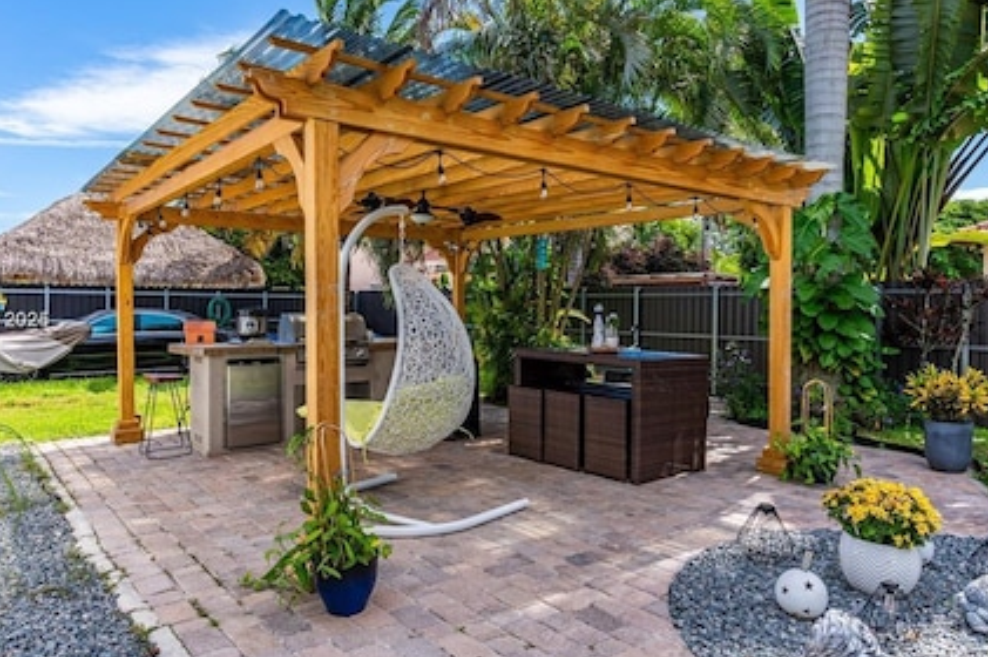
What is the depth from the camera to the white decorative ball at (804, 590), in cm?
321.5
